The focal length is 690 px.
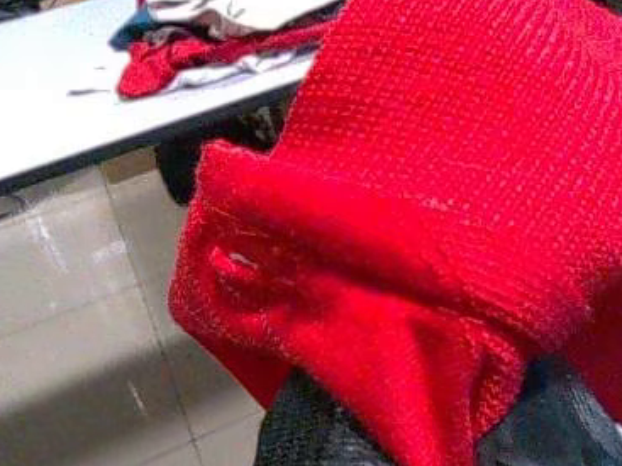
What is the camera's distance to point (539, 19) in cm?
7.2

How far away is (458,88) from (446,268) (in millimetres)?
20

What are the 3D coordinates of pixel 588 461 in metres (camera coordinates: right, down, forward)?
(0.025, 0.021, 0.060)

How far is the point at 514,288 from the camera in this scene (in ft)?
0.20

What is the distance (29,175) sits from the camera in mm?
704

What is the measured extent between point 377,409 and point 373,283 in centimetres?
1.2

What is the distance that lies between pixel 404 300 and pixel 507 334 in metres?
0.01

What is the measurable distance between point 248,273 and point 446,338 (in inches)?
0.97

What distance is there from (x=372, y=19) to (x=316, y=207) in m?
0.02

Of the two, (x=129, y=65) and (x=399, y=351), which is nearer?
(x=399, y=351)

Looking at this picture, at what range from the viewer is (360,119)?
7.3 centimetres

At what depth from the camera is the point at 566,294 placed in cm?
6.3

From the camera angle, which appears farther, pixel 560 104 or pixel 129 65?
pixel 129 65

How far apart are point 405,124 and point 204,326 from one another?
0.116 ft

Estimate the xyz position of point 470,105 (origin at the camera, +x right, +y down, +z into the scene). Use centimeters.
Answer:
(1.7, -1.3, 7.0)

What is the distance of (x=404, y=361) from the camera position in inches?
2.45

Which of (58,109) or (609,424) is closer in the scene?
(609,424)

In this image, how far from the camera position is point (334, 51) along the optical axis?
0.245 feet

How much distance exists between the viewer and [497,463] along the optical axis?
0.198 feet

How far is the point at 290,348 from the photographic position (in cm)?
7.2

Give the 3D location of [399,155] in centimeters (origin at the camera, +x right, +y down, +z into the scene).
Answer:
(0.9, -0.8, 7.1)
